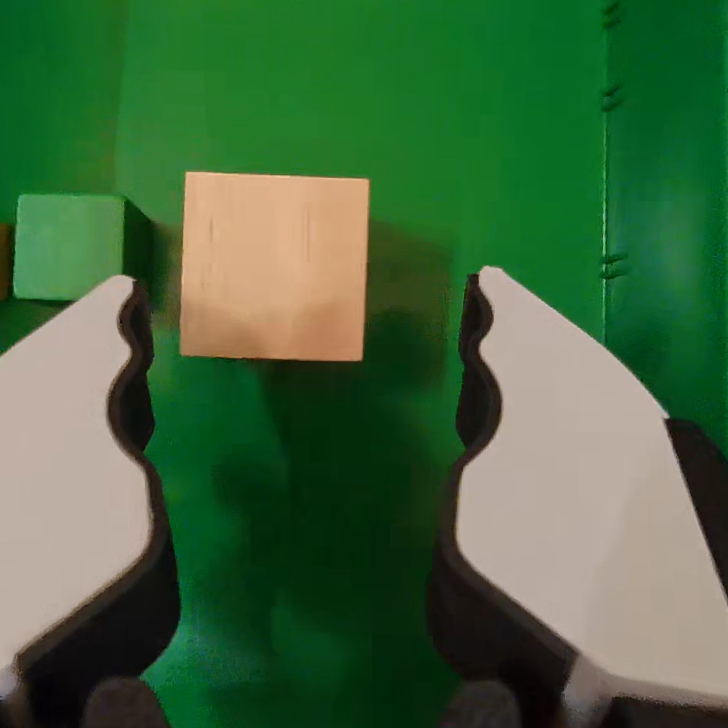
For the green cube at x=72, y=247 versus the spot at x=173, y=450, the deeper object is the spot at x=173, y=450.
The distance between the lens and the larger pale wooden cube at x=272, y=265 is 14.5 cm.
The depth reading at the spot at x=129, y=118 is 18.2 cm.
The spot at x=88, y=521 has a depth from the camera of 7.5 cm.
